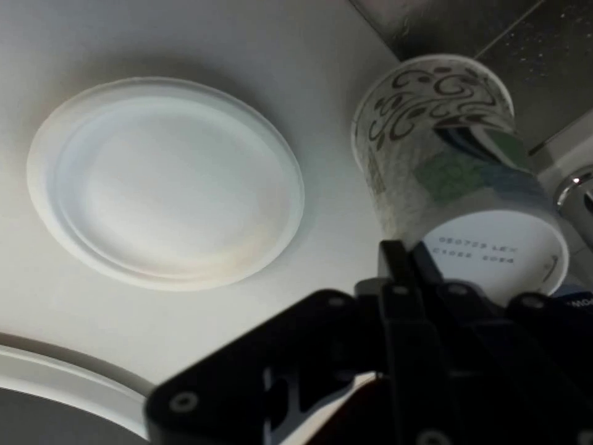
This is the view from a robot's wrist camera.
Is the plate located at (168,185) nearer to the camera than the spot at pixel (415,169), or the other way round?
spot at pixel (415,169)
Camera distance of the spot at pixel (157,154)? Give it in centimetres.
25.9
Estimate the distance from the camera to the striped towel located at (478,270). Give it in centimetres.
Not visible.
